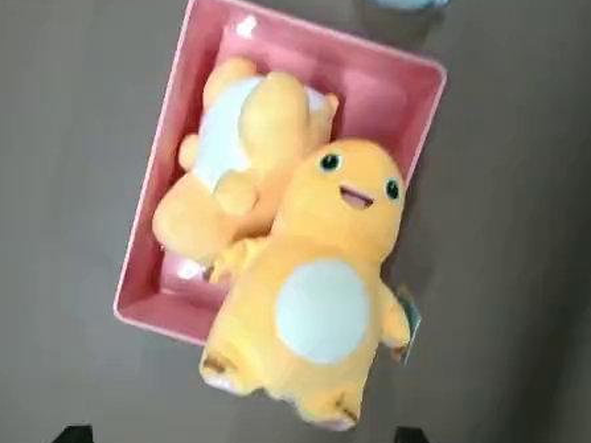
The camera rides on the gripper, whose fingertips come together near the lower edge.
From the fingertips, the distance to the yellow doll at (308, 308) comes to 25.0 centimeters.
